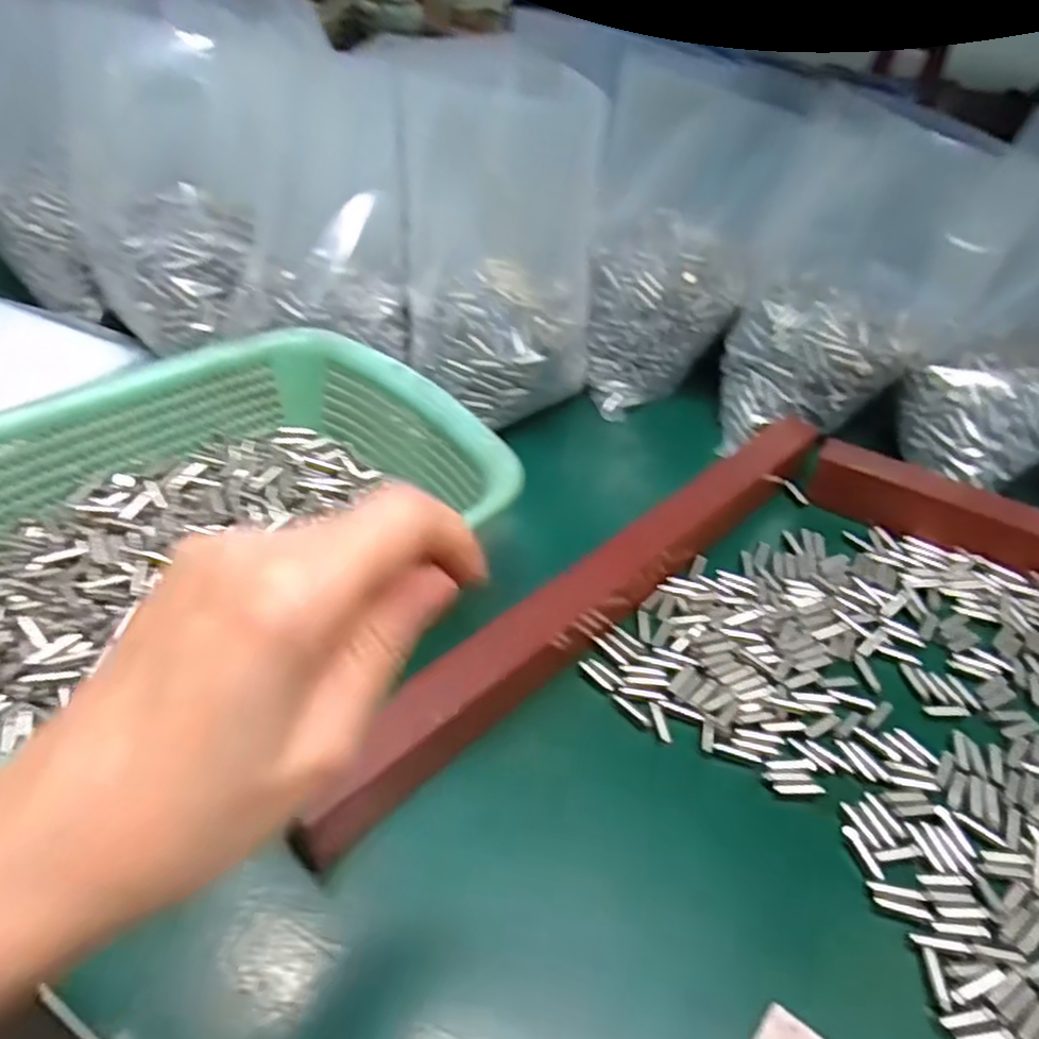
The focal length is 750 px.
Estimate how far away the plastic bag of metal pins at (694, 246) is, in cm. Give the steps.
Edges: (701, 54), (618, 420)
True size ≈ 26.6 cm
Size in the image = sqrt((701 - 618)^2 + (420 - 54)^2) = 375 px
Depth = focal length * true size / size in the image = 750 * 26.6 / 375 = 53.2 cm
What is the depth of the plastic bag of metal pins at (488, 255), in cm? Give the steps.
Edges: (496, 36), (510, 425)
True size ≈ 26.0 cm
Size in the image = sqrt((510 - 496)^2 + (425 - 36)^2) = 389 px
Depth = focal length * true size / size in the image = 750 * 26.0 / 389 = 50.1 cm
